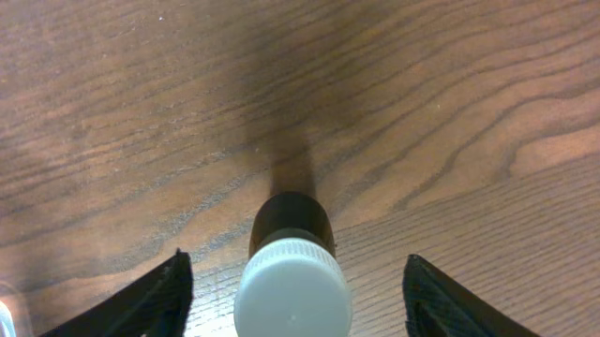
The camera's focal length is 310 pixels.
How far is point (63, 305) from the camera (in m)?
0.180
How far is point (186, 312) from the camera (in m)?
0.094
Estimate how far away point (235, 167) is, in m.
0.185
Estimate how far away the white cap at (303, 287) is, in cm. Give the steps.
True size ≈ 2.6 cm
Endpoints: (240, 287), (347, 287)
Size in pixels = 347 − 240 = 107 px
Distance = focal length × true size ÷ size in pixels = 310 × 2.6 ÷ 107 = 7.5 cm
